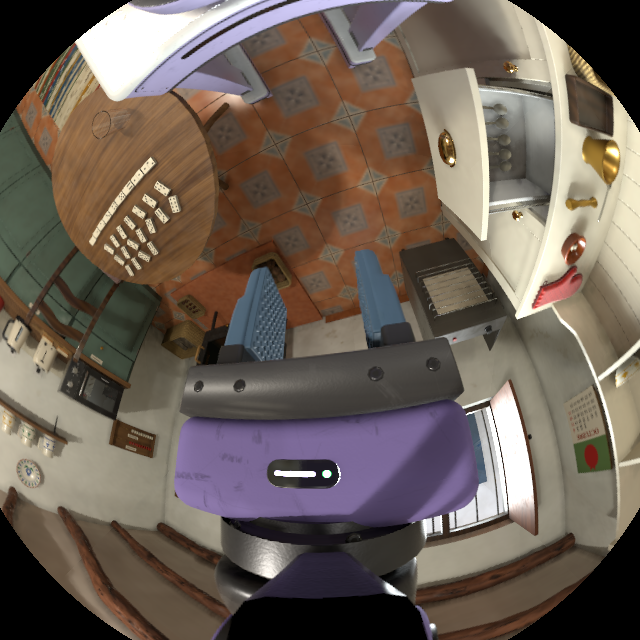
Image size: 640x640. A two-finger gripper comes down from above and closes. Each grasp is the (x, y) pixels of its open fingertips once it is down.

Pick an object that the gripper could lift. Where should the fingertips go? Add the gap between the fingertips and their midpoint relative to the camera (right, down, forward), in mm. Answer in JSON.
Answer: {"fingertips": [[167, 210], [183, 195]], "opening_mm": 73, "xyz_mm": [-385, -311, 449]}

